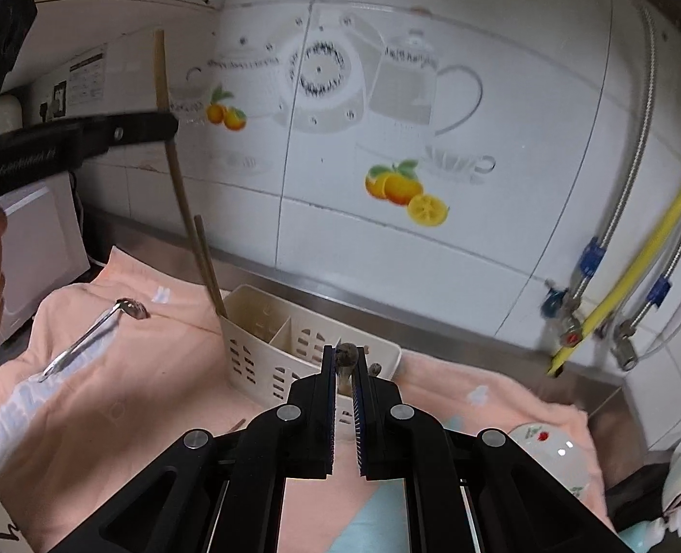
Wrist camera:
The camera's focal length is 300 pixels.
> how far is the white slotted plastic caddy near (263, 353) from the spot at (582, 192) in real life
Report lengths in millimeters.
Roughly 392 millimeters
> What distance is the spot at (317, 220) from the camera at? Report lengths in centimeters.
Roughly 36.2 centimeters
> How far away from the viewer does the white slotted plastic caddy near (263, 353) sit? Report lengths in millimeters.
Roughly 284 millimeters
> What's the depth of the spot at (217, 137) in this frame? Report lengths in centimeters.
Roughly 33.4 centimeters
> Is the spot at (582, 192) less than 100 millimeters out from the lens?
Nope
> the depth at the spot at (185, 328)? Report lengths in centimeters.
Roughly 42.0 centimeters
